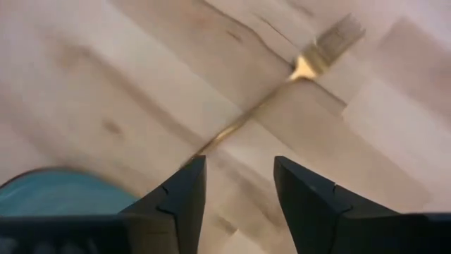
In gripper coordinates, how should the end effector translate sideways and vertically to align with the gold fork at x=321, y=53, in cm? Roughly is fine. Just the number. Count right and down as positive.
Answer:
[7, -5]
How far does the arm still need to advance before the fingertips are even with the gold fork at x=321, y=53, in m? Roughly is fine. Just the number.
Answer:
0.09
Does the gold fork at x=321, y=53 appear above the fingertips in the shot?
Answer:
yes
